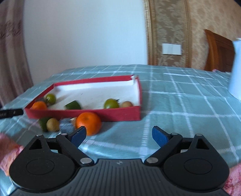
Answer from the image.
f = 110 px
distance camera to the loose orange at [88, 122] (centimeters)	18.0
the small yellowish fruit at [52, 124] distance from lens (centimeters)	18.5
nearer to lens (pixel [188, 107] / pixel [187, 38])	pixel [188, 107]
range offset pixel [168, 42] behind pixel [30, 112] (centimeters)	51.4
distance between the small yellowish fruit at [52, 124] and pixel [188, 107] (centimeters)	30.2
distance from camera to pixel [185, 84] (centimeters)	36.2
Distance (pixel [168, 42], the loose orange at [88, 122]) (centimeters)	86.7
